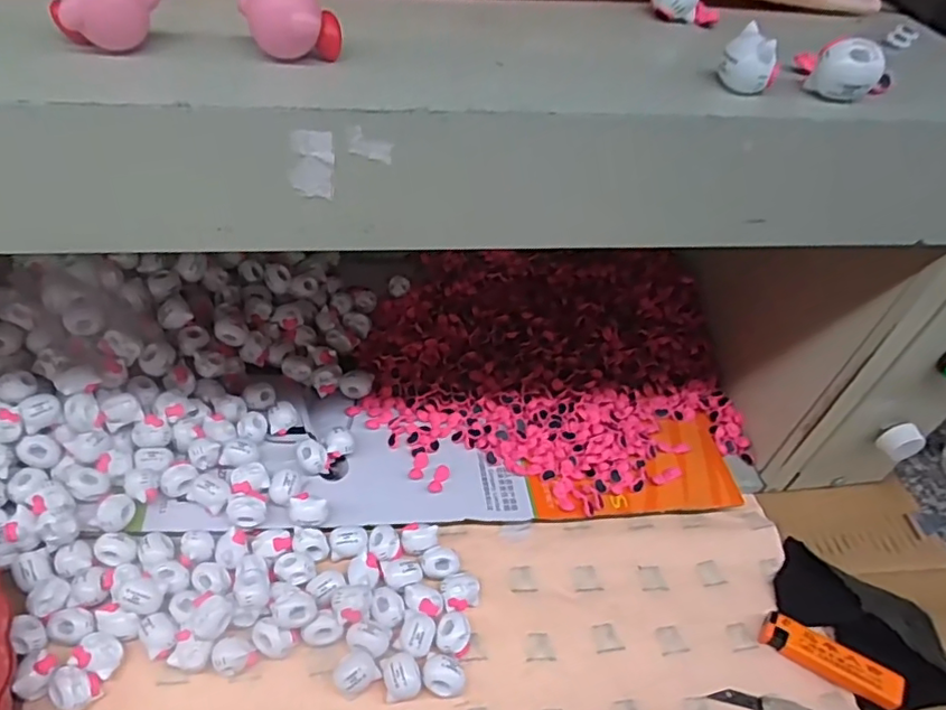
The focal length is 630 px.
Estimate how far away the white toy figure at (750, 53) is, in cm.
26.4
